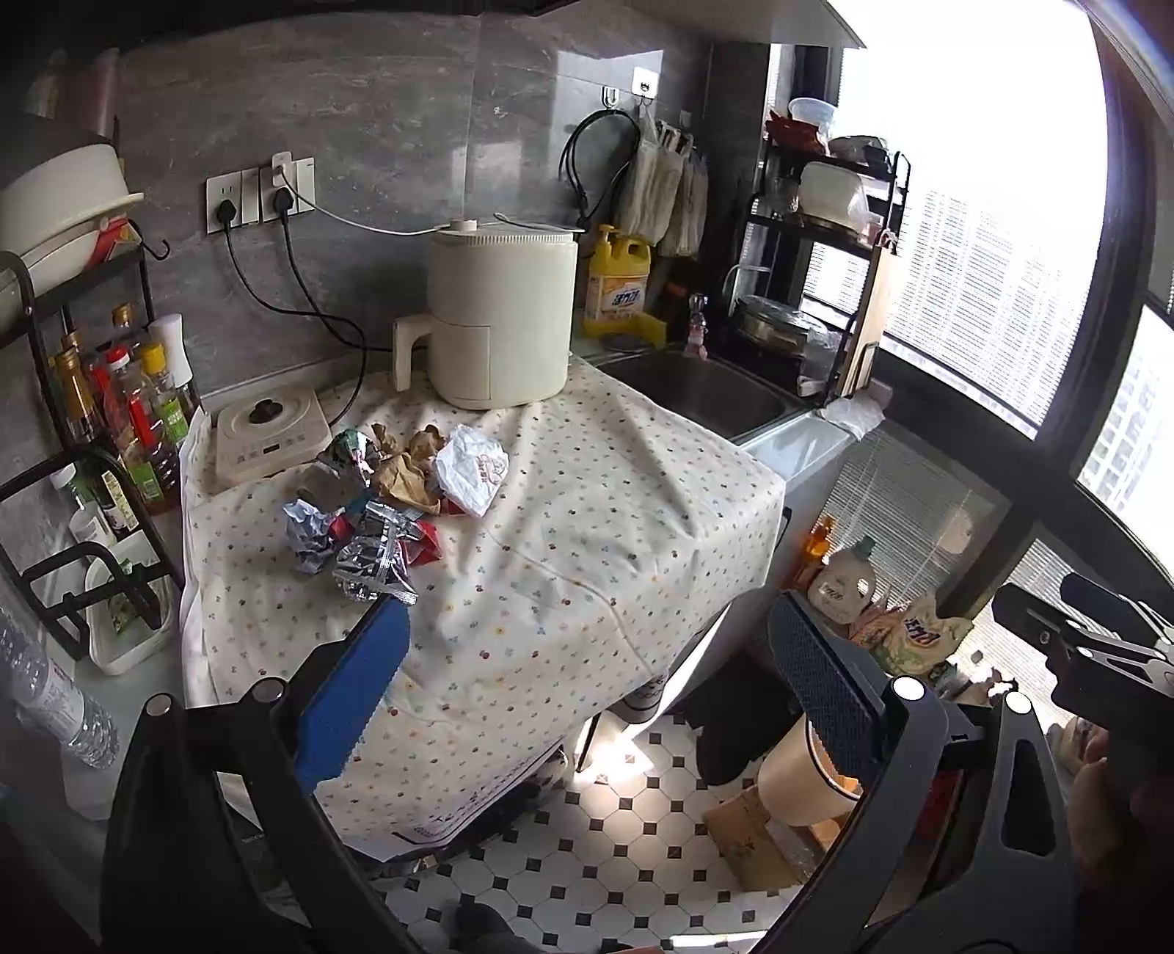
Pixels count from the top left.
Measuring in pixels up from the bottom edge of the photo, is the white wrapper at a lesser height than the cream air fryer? yes
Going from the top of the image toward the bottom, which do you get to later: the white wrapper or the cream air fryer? the white wrapper
